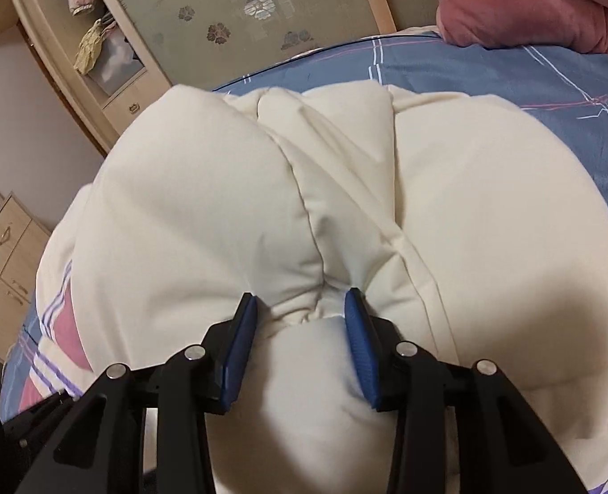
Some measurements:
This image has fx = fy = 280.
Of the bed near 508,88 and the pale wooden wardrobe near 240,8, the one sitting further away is the pale wooden wardrobe.
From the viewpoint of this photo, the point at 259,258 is 11.6 centimetres away.
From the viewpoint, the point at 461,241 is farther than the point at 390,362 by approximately 2.7 centimetres.
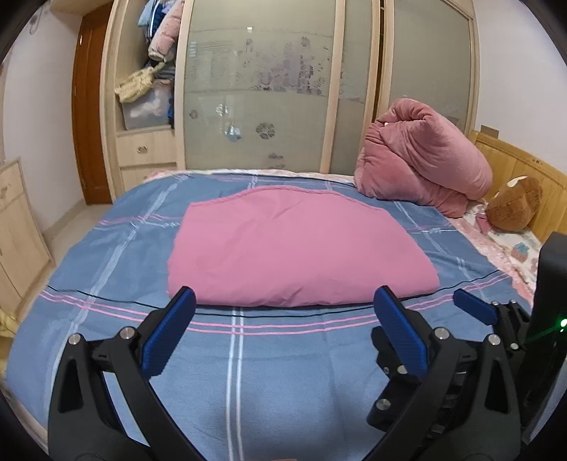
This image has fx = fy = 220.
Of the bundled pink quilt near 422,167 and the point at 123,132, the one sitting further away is the point at 123,132.
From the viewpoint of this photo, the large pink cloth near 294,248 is 38.0 centimetres away.
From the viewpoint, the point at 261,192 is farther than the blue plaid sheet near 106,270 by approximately 18.2 centimetres.
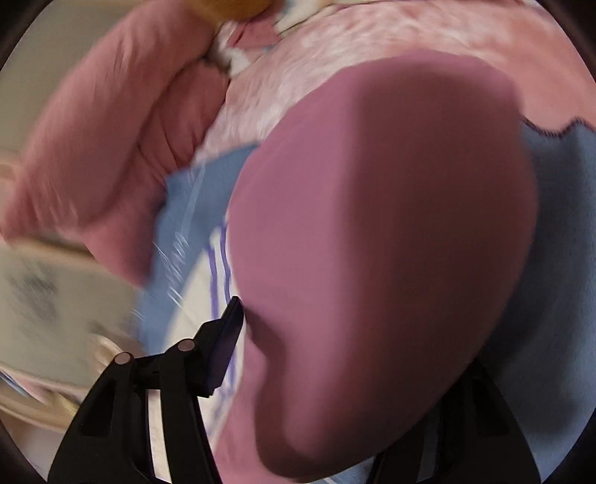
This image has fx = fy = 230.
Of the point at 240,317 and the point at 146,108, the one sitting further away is the point at 146,108.
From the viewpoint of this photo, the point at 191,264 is 28.5 centimetres away.
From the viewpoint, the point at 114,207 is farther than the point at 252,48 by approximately 6.2 centimetres.
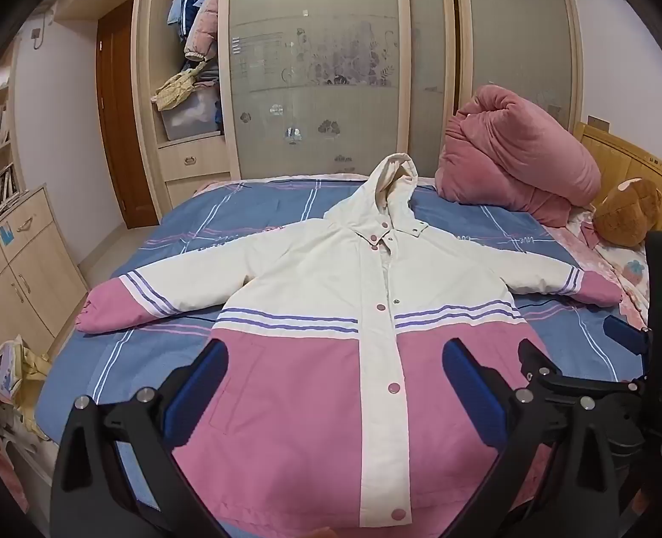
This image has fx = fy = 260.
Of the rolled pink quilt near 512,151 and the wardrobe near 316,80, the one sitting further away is the wardrobe.
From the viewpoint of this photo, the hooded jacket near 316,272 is 50.4 centimetres away.
